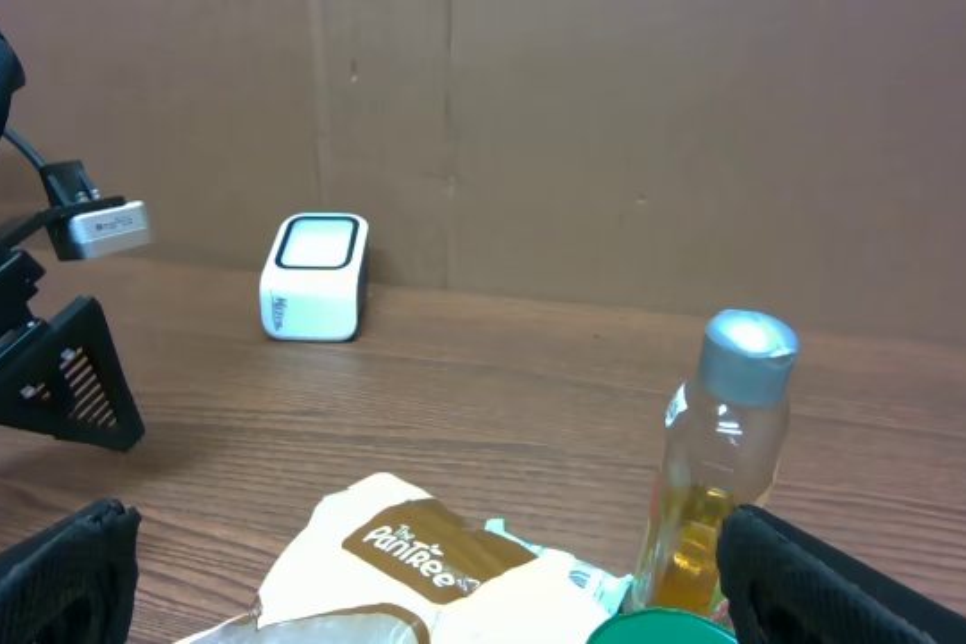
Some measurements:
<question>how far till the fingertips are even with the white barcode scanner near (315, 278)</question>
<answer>about 41.9cm</answer>
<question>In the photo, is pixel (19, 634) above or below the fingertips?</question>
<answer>below</answer>
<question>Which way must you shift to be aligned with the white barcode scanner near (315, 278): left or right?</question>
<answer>left</answer>
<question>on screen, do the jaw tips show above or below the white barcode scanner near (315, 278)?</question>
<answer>below</answer>
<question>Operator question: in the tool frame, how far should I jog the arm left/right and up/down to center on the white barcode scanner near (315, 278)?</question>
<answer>left by 11.6cm and down by 11.2cm</answer>
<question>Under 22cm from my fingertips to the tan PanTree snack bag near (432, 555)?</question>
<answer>yes</answer>
